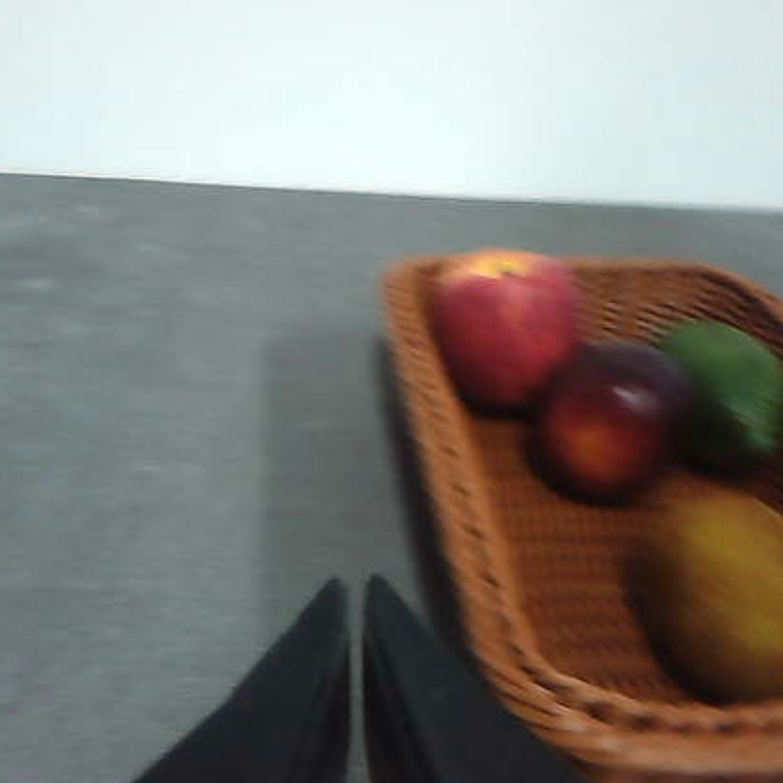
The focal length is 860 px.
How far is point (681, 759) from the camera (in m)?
0.203
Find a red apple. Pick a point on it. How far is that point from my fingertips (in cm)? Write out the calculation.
Where the fingertips would meet: at (364, 603), depth: about 12.3 cm
Red apple: at (505, 319), depth: about 37.6 cm
Forward = object depth - fingertip depth = 37.6 - 12.3 = 25.3 cm
Right of the fingertips: about 6.3 cm
Down from the fingertips: about -6.3 cm
Straight-line distance = sqrt(forward^2 + right^2 + down^2) = sqrt(25.3^2 + 6.3^2 + (-6.3)^2) = 26.8 cm
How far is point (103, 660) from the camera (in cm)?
28.3
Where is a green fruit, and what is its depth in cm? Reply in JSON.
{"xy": [743, 385], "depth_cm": 35.8}
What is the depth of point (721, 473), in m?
0.372
